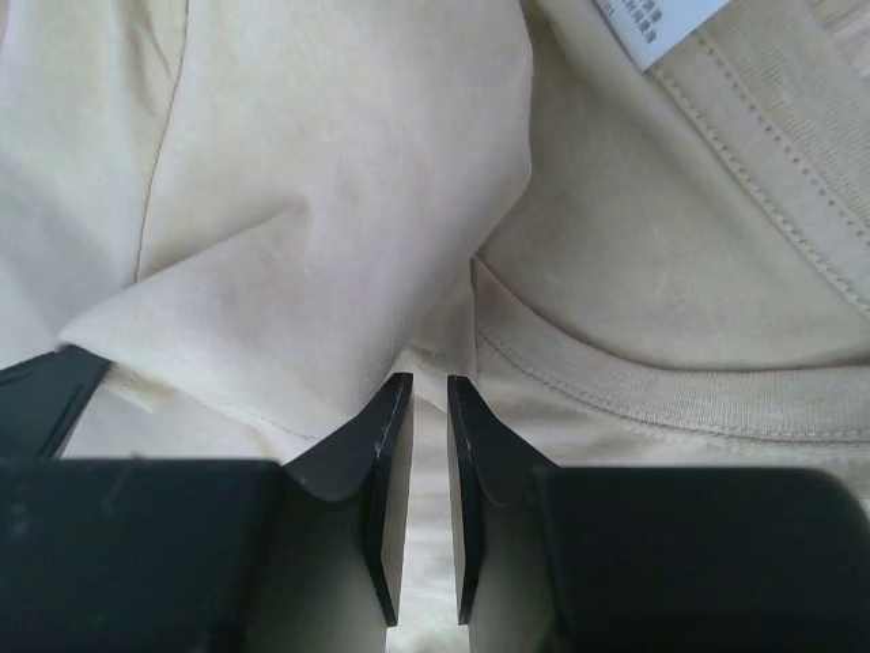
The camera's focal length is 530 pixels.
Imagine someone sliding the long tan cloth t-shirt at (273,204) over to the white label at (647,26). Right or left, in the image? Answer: right
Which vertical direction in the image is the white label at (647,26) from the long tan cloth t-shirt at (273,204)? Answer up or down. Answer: up
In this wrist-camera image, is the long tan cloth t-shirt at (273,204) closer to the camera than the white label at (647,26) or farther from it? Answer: farther
